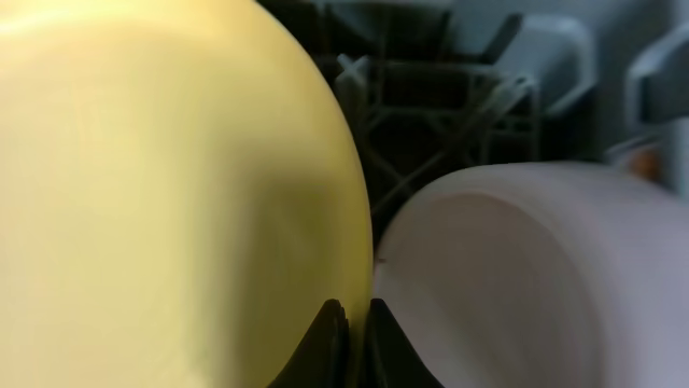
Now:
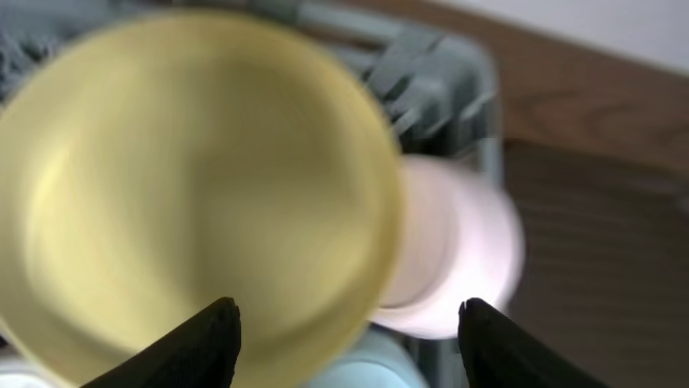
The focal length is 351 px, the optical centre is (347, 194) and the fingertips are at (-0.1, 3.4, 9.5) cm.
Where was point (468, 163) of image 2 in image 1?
[637, 167]
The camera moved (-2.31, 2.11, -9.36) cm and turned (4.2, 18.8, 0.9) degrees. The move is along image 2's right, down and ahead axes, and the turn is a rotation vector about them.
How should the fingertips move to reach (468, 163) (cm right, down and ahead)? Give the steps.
Match in image 1: (637, 167)
Lens distortion: small
Without the rotation = (637, 167) rotated by (-4.2, -18.8, -0.9) degrees = (479, 193)
Parallax in y = 193 - 163 = 30 px
Pixels from centre = 193 - 194 = -1 px
Depth = (focal length × move down - pixels from centre × move ahead) / parallax = (351 × 2.11 - (-1) × (-9.36)) / 30 = (740.61 - 9.36) / 30 = 731.25 / 30 = 24.4 cm
Right of the camera = (x - centre x) × depth / focal length = (468 - 347) × 24.4 / 351 = 8.4 cm
Down from the camera = (y - centre y) × depth / focal length = (163 - 194) × 24.4 / 351 = -2.2 cm
Offset = (right, down, depth) - fingertips = (8.4, -2.2, 24.4) - (-0.1, 3.4, 9.5) = (8.5, -5.6, 14.9) cm
If I closed now, would that point be between the fingertips? no
